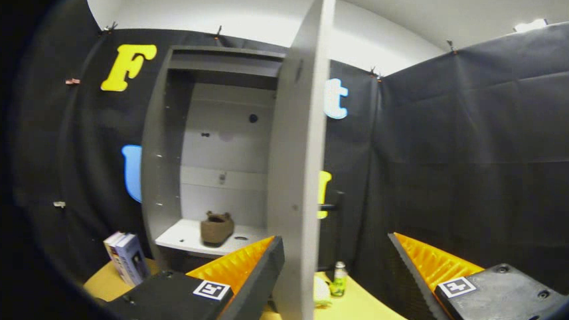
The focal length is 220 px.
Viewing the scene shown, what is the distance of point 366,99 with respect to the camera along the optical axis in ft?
4.02

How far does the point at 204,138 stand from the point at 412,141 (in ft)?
3.12

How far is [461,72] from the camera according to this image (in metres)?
0.66

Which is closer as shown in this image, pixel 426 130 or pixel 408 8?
pixel 426 130

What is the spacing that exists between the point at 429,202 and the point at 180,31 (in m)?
1.58

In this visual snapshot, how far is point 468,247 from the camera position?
0.55m

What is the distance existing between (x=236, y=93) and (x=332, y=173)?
698 millimetres

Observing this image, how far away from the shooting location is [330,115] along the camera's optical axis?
115.2cm

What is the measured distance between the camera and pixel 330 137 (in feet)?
3.83

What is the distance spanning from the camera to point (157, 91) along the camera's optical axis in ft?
1.55

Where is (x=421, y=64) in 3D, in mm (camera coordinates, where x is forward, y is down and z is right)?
(908, -604, 722)

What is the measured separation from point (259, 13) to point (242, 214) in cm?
129.8

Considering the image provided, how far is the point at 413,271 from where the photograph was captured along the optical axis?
7.8 centimetres

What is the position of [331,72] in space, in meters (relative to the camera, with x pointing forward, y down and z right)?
(1.178, -0.602, 0.260)

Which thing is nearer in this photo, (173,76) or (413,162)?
(173,76)

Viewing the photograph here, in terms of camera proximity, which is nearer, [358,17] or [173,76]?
[173,76]

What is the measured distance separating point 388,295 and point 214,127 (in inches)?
49.75

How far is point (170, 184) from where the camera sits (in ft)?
2.13

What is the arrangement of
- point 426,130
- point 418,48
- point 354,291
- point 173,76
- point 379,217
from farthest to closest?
point 418,48, point 379,217, point 426,130, point 354,291, point 173,76

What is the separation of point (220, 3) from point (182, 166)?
1166 millimetres

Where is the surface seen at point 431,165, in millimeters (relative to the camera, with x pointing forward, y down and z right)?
(812, 40, 650)

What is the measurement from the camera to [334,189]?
1.17 meters

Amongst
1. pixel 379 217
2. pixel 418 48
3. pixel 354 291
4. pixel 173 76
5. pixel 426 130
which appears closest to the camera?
pixel 173 76
